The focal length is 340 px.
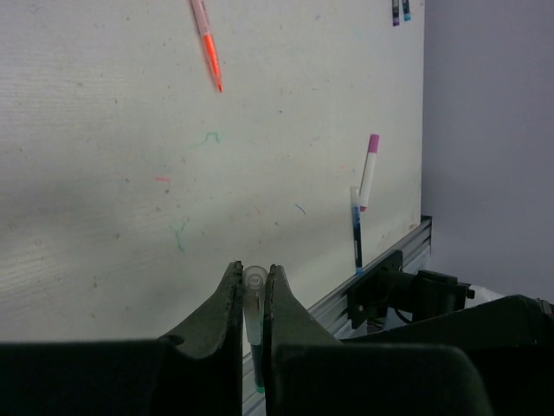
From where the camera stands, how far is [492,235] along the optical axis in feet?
2.367

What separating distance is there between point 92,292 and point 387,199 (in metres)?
0.495

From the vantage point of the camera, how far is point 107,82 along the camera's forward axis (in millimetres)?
224

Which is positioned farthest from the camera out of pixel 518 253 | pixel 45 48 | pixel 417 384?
pixel 518 253

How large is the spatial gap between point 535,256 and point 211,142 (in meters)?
0.713

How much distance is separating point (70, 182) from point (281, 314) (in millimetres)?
190

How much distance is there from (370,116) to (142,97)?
372 mm

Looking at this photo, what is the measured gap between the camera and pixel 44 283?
20.7 cm

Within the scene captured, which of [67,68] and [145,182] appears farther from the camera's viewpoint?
[145,182]

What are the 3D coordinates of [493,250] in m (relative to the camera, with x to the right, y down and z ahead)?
(0.460, 0.085, 0.727)

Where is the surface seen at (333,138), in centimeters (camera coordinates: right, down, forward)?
(6.8, -9.6, 44.7)

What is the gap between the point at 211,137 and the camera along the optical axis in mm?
295

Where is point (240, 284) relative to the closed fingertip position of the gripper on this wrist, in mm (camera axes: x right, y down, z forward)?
(-6, 0, -37)

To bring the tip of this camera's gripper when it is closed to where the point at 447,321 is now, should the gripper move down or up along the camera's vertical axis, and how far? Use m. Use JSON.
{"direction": "down", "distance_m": 0.030}

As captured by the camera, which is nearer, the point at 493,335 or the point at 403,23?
the point at 493,335

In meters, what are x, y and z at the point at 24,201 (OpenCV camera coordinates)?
(-0.151, -0.005, 0.195)

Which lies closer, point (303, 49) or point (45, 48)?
point (45, 48)

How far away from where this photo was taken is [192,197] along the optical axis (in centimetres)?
28.5

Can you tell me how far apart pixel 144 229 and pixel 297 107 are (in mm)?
219

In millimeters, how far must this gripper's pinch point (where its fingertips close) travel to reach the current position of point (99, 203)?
144

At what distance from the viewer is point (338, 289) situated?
1.632ft

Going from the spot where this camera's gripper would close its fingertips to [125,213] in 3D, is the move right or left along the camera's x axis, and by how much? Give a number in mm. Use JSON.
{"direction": "left", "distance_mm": 105}

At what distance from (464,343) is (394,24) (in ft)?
1.828

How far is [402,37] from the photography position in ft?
1.936

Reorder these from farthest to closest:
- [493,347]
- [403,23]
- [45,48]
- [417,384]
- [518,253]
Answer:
[518,253] → [403,23] → [45,48] → [493,347] → [417,384]

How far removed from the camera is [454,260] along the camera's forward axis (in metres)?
0.785

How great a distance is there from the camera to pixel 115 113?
23.0 cm
